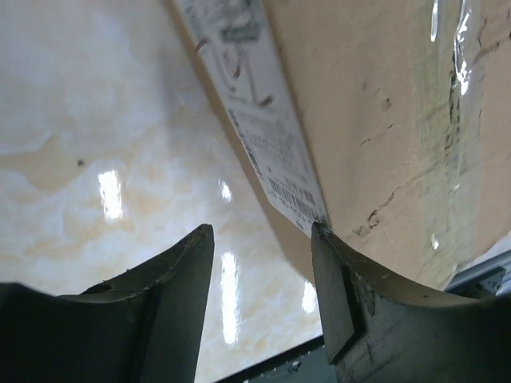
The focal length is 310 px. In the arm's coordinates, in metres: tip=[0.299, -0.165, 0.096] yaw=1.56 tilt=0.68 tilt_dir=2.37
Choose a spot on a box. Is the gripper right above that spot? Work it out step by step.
Box: at (400, 84)
Going straight down, the gripper lands at: (204, 179)
Error right in the picture ~ 0.051 m
Error up in the picture ~ 0.067 m
Picture right, in the arm's axes = (cos(yaw), sin(yaw)) = (cos(1.56), sin(1.56)) = (0.011, 1.000)
Picture up, in the arm's axes = (-sin(yaw), cos(yaw)) = (-1.000, 0.011)
Move = error right * picture right + error up * picture up = 0.051 * (0.011, 1.000) + 0.067 * (-1.000, 0.011) = (-0.066, 0.052) m
New position = tip + move = (0.299, -0.165) + (-0.066, 0.052) = (0.233, -0.113) m
Distance to move = sqrt((-0.066)**2 + 0.052**2) = 0.084 m
Lined up (within 0.02 m)? 0.084 >= 0.02, so no
